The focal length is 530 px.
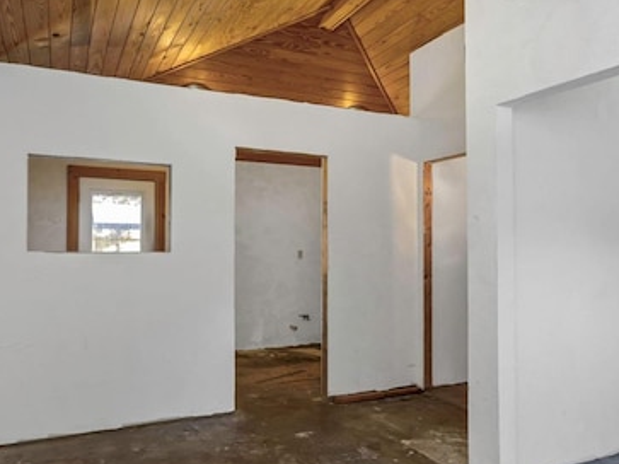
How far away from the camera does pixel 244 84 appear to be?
5.39m

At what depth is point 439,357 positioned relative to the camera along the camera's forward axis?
4571 mm

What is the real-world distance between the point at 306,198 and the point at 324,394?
2.95 m

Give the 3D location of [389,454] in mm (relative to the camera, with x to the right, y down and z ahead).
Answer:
(472, 1306, 3119)

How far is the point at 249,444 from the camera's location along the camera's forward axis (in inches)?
128

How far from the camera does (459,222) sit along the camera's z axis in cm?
475

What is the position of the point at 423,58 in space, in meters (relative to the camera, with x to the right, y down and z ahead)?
(1.01, -1.53, 4.60)

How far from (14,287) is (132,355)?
850 millimetres

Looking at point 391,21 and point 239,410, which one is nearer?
point 239,410

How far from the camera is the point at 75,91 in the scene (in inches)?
133

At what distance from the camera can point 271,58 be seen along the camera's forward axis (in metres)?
5.36

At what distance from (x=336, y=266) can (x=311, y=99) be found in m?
2.26

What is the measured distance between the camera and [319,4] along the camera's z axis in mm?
4435

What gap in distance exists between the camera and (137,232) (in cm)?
590

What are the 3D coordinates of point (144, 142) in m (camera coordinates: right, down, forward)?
(-1.13, -0.61, 3.56)

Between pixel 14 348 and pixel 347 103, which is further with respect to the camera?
pixel 347 103

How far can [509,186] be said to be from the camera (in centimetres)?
266

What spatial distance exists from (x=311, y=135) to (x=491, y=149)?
174cm

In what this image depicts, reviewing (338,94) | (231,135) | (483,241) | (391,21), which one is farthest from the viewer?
(338,94)

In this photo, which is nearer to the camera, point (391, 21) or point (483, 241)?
point (483, 241)

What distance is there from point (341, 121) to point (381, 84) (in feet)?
5.20

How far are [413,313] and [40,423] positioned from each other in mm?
2888

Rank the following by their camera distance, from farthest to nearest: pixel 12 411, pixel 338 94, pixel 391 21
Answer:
1. pixel 338 94
2. pixel 391 21
3. pixel 12 411
